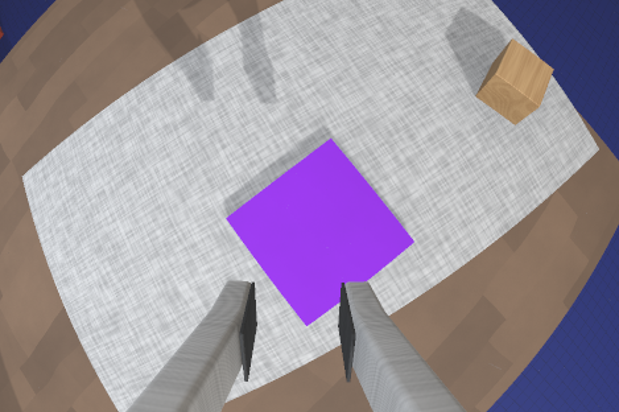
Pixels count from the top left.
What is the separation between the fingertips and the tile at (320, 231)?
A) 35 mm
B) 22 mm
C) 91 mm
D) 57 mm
C) 91 mm
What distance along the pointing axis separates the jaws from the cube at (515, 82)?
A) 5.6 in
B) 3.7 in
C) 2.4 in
B) 3.7 in
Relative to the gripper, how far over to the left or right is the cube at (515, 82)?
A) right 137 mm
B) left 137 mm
A) right 137 mm
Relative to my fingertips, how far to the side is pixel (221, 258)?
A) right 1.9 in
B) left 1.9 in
B) left 1.9 in
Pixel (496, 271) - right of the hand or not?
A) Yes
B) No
A) Yes
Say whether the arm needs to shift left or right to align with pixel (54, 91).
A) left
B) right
A) left
